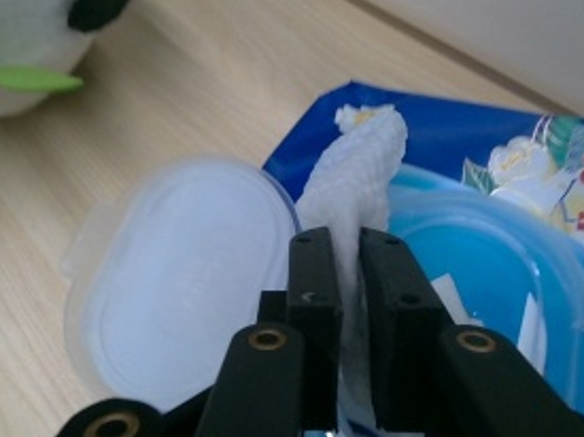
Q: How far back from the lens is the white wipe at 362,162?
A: 125 millimetres.
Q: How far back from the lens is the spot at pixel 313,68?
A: 249 millimetres.
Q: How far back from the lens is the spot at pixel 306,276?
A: 83 millimetres.
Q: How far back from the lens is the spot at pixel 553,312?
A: 126 millimetres.
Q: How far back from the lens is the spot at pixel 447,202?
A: 149 millimetres.
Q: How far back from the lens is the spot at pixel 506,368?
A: 61 millimetres.
